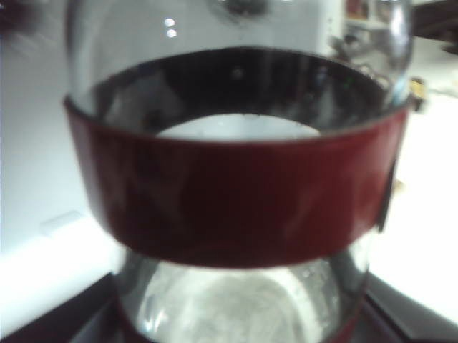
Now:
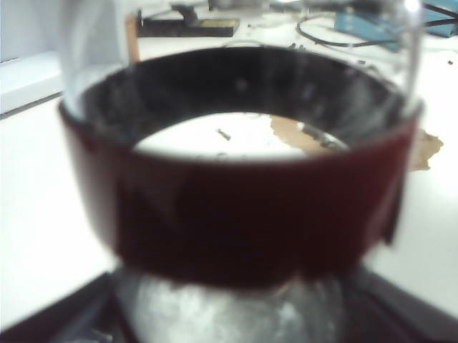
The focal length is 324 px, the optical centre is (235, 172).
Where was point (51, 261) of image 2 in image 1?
out of view
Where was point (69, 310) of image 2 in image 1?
on the gripper
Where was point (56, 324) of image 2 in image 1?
on the gripper
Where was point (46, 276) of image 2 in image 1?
out of view
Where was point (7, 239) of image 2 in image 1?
out of view
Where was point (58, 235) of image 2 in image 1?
out of view
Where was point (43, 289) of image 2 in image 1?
out of view
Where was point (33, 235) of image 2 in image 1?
out of view
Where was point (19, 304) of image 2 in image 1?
out of view
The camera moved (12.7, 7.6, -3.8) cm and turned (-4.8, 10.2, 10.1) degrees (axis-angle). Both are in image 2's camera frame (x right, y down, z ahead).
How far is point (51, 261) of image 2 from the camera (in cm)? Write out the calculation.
Match in image 1: out of view, so can't triangulate
Estimated depth ≈ 16.0 cm
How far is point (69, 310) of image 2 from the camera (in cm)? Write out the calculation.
Match in image 1: it moves with the camera, so can't triangulate
Estimated depth ≈ 6.9 cm
